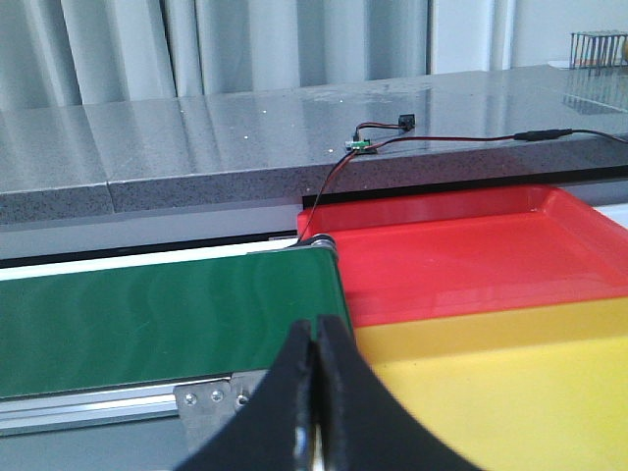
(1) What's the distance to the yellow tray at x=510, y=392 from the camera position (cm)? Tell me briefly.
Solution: About 34.4 cm.
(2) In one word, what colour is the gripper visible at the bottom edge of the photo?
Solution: Black.
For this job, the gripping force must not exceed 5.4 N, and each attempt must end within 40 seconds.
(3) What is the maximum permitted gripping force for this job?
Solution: The maximum permitted gripping force is 5.4 N.
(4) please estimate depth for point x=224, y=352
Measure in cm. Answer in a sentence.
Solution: I'd say 30.4 cm.
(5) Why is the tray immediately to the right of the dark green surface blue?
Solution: It is red, not blue.
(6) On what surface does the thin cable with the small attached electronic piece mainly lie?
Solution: The cable lies mainly on the speckled grey countertop.
